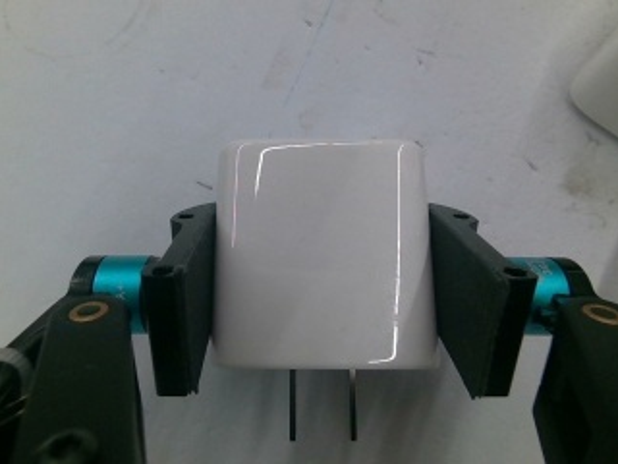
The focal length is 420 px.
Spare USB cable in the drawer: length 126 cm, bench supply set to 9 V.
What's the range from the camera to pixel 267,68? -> about 13.5 cm
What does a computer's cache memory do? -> It keeps frequently used data close to the processor so it can be read faster than from main memory.
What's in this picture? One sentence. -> A glossy white plug adapter with two metal prongs sits between the black jaws of a gripper, over a scuffed whitish surface.
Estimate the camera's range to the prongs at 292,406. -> about 9.4 cm
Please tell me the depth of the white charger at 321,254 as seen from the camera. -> about 7.9 cm
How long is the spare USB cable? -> 126 cm
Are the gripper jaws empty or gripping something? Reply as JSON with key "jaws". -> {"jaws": "gripping something"}
